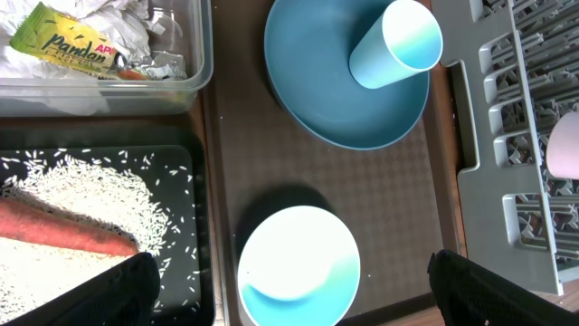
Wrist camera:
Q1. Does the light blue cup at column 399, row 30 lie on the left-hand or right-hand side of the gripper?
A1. Right, as far as I can tell.

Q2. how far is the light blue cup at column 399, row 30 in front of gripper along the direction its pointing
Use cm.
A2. Approx. 28.8 centimetres.

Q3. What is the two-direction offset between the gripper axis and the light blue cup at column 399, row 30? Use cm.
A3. It's 12.1 centimetres right and 6.2 centimetres up.

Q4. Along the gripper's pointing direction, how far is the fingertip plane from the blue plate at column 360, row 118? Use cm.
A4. 27.7 centimetres in the pointing direction.

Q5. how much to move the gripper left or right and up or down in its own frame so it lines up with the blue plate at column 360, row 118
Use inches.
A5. The gripper should go 3.3 inches right and 1.4 inches down.

